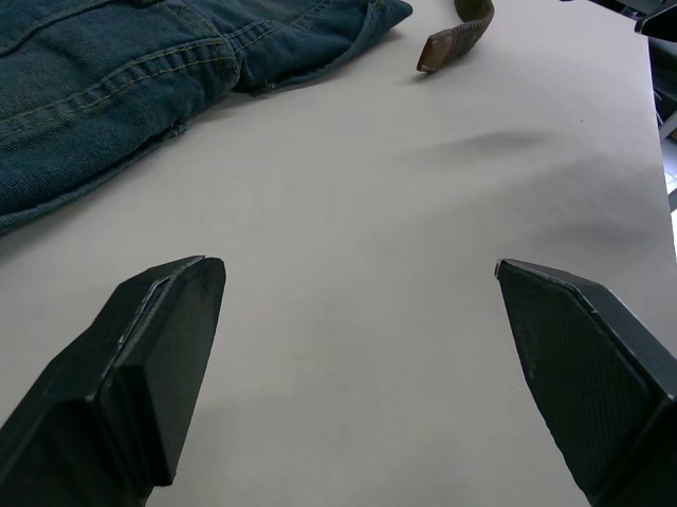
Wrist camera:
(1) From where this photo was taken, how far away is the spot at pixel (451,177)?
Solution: 25.8 cm.
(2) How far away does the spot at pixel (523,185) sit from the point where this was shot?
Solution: 26.7 cm.
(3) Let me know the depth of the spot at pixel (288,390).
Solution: 14.5 cm.
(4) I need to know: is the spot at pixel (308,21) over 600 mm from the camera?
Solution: No.
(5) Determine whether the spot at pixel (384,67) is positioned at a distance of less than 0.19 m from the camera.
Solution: No.
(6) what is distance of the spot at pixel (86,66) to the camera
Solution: 18.4 cm.
